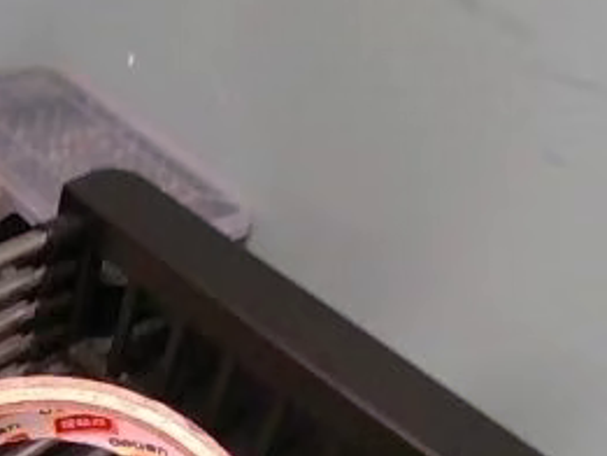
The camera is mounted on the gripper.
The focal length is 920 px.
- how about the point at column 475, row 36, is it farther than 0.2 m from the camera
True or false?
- true
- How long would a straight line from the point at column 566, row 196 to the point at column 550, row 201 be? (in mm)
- Around 6 mm, point to point.
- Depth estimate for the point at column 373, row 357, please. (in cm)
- 29.5 cm, roughly.
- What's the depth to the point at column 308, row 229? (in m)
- Around 0.407 m.
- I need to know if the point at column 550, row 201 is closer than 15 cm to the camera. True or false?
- false
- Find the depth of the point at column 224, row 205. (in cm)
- Looks like 42.0 cm.
